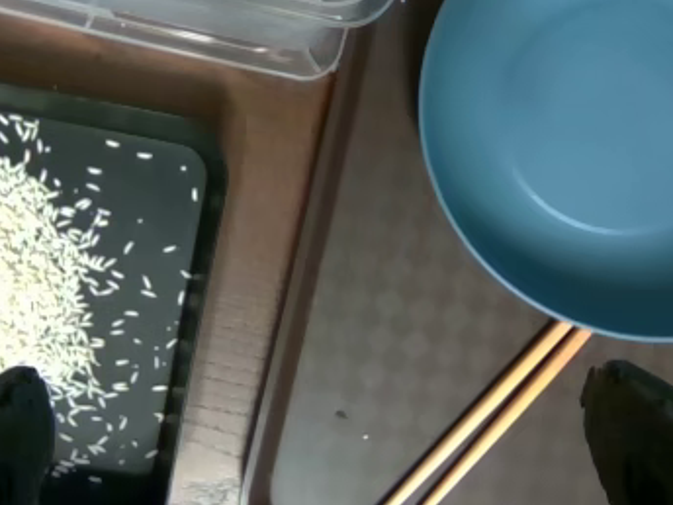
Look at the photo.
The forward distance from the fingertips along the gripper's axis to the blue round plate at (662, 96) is 23.7 cm.
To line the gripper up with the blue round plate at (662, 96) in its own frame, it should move 17.8 cm to the right and 3.5 cm down.
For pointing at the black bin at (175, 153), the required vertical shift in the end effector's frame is down.
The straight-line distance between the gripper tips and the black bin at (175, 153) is 22.6 cm.
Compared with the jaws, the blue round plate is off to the right.
